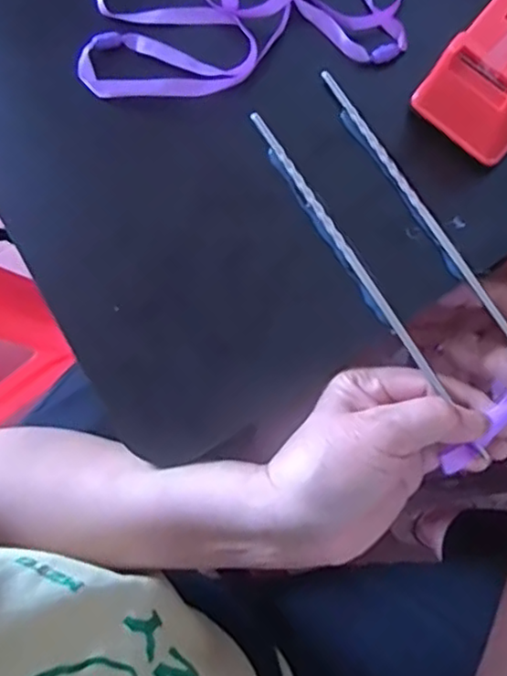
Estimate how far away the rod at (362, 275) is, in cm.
35.3
